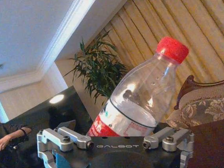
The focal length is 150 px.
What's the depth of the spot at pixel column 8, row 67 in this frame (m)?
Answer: 2.635 meters
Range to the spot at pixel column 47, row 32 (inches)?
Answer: 93.7 inches
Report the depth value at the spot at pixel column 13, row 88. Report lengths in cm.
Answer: 294.6 centimeters
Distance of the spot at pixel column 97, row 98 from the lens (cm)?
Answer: 311.5 centimeters
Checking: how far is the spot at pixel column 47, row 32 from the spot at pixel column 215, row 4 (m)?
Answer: 2.261 meters
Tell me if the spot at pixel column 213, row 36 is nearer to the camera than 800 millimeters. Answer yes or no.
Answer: no
